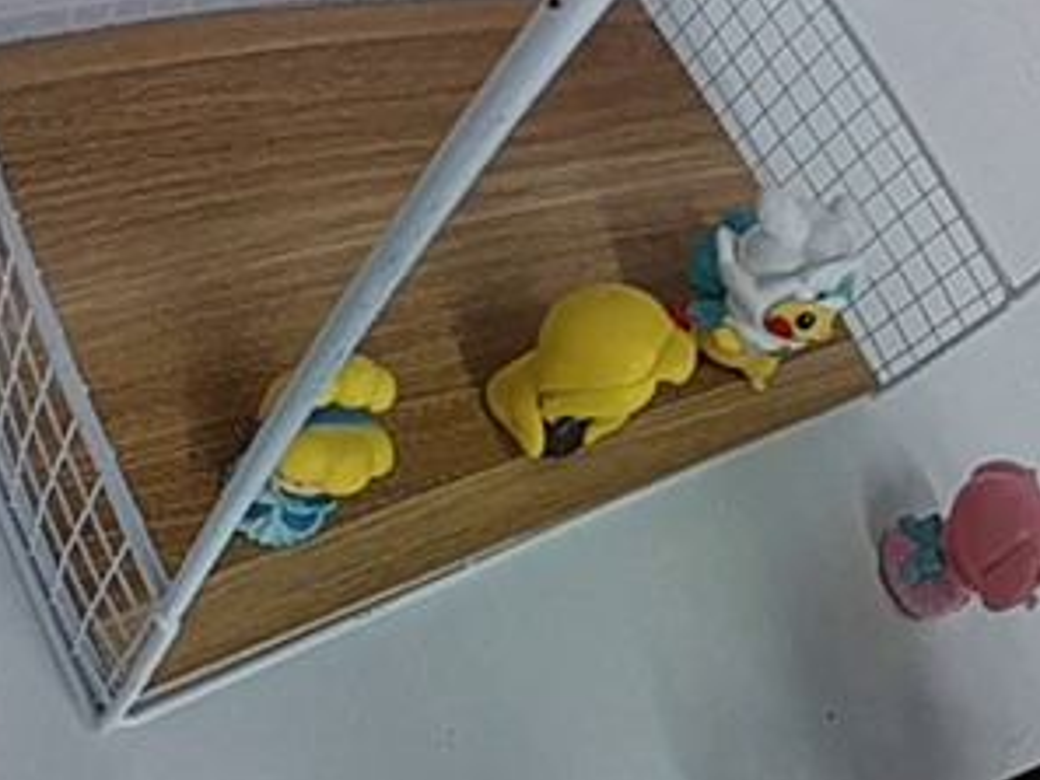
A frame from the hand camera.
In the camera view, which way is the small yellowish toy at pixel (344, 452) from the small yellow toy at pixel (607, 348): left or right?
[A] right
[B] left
B
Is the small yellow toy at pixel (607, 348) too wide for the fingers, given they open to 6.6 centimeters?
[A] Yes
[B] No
B
